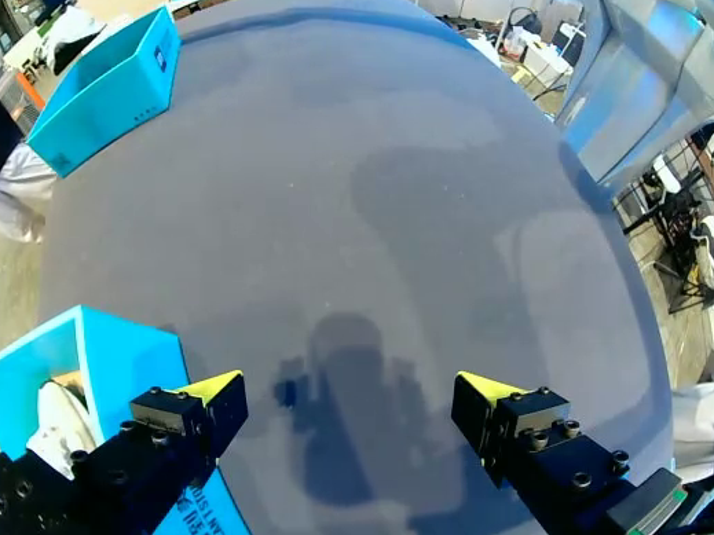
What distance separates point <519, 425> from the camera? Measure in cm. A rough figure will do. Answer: About 6 cm from the camera.
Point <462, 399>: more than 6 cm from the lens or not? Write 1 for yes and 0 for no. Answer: 1
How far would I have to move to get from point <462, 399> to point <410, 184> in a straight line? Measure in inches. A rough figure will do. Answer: About 11 in, straight-line.
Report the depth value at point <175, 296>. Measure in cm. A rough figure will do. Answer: Roughly 28 cm.
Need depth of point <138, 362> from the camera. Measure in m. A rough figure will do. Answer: Looks like 0.18 m.
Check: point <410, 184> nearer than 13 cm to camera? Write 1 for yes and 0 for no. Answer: 0
